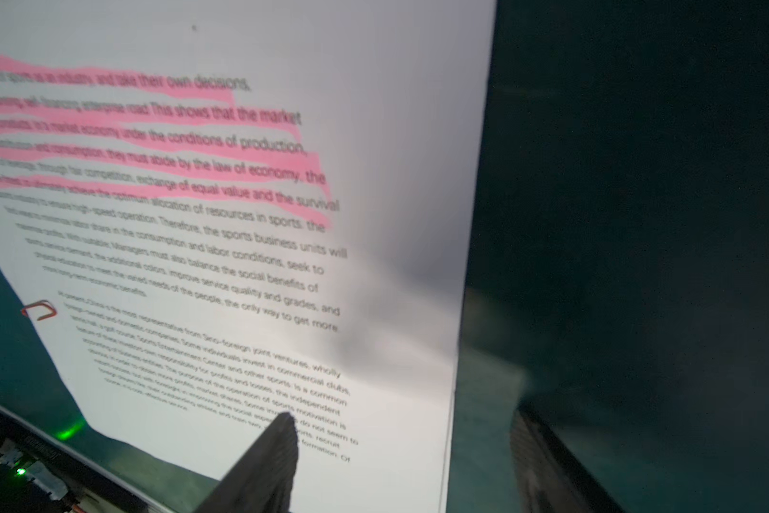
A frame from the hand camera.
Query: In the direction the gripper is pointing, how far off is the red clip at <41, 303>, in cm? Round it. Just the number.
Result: 6
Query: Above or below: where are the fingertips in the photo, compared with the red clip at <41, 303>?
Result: below
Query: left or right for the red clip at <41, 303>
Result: left
